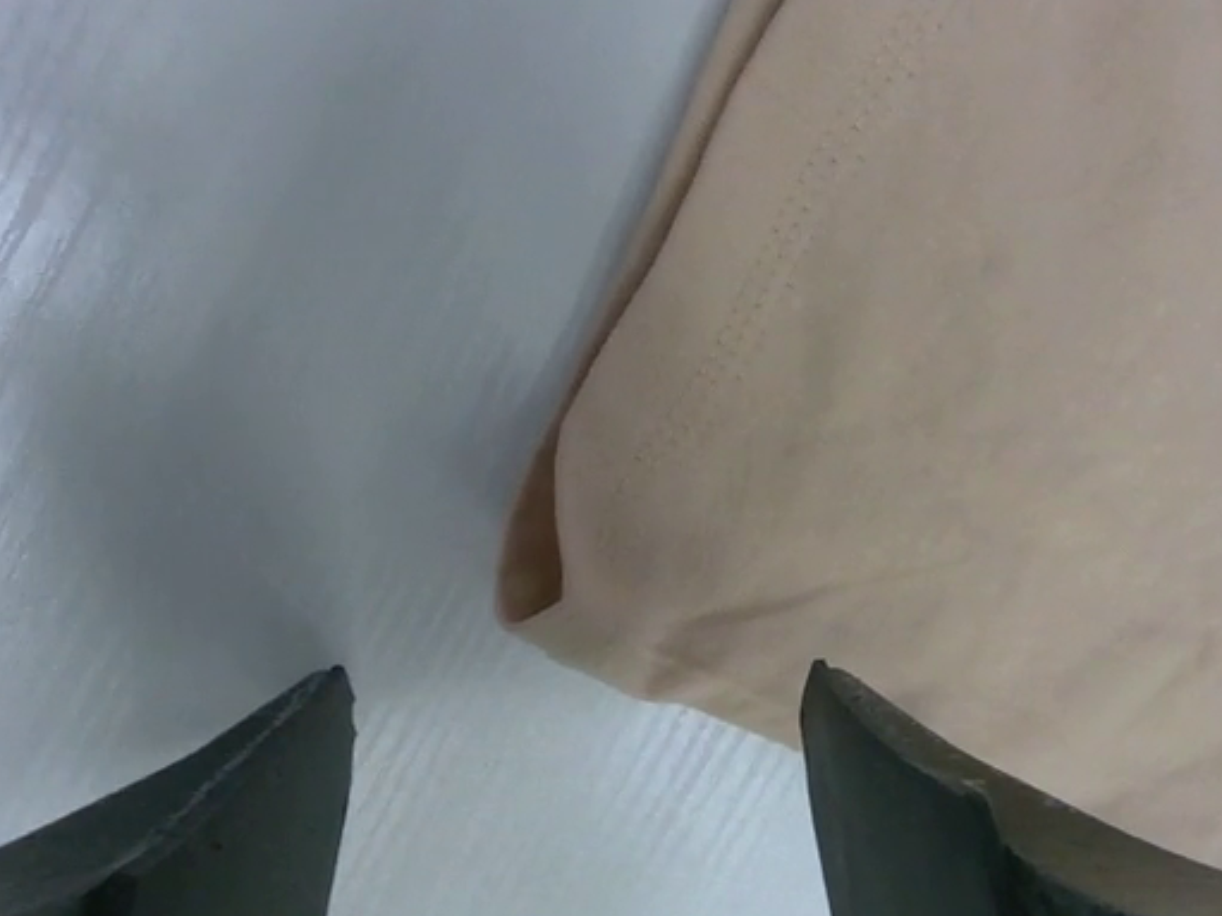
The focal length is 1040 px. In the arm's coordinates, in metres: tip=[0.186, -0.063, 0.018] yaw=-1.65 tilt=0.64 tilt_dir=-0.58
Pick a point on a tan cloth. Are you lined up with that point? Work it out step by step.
Tan cloth: pixel (1077, 419)
Spot straight below the gripper: (547, 659)
Gap right in the picture ~ 0.097 m
Gap up in the picture ~ 0.032 m
Picture right, in the arm's axes = (cos(yaw), sin(yaw)) = (cos(-1.65), sin(-1.65)) = (-0.079, -0.997)
Picture up, in the arm's axes = (-sin(yaw), cos(yaw)) = (0.997, -0.079)
Move = gap right * picture right + gap up * picture up = 0.097 * (-0.079, -0.997) + 0.032 * (0.997, -0.079) = (0.024, -0.099) m
New position = tip + move = (0.186, -0.063) + (0.024, -0.099) = (0.210, -0.162) m
Distance to move = sqrt(0.024**2 + (-0.099)**2) = 0.102 m
Lined up (within 0.02 m)? 0.102 >= 0.02, so no
